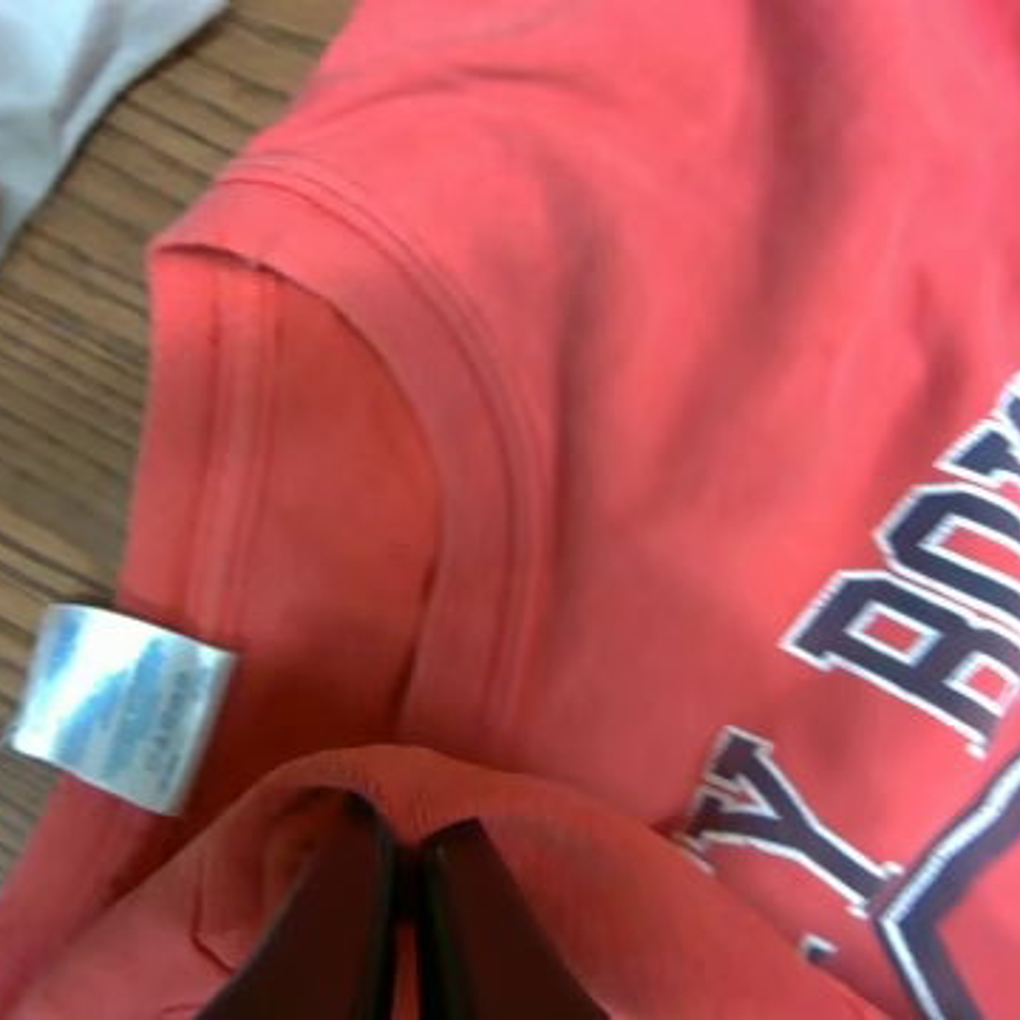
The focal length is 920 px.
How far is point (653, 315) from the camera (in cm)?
17.3
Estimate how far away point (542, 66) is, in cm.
17.3
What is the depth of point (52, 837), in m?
0.17
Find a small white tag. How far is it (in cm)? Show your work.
Pixel: (123, 681)
Edge pixels: (29, 677), (207, 736)
Apparent size = sqrt((207 - 29)^2 + (736 - 677)^2) = 188 px
True size ≈ 3.6 cm
Depth = focal length * true size / apparent size = 920 * 3.6 / 188 = 17.6 cm
